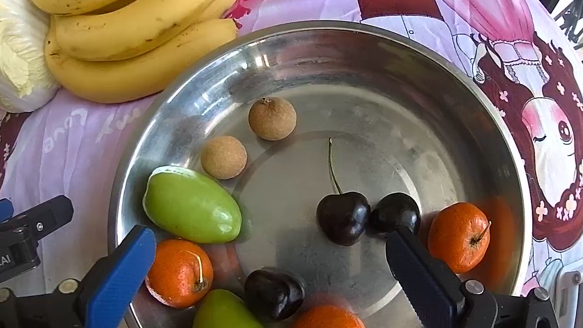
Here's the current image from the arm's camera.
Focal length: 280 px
open gripper how much for the green fruit at (186, 203)? Use a full sentence. Answer: The breadth of the green fruit at (186, 203) is about 3.5 centimetres.
what is distance between the dark cherry at (274, 295) and the green fruit at (186, 203)
Use a full sentence. Answer: The direct distance between the dark cherry at (274, 295) and the green fruit at (186, 203) works out to 6.1 centimetres.
Looking at this photo, what's the depth of the dark cherry at (274, 295)? Use a full sentence. Answer: The distance from the camera to the dark cherry at (274, 295) is 11.7 centimetres.
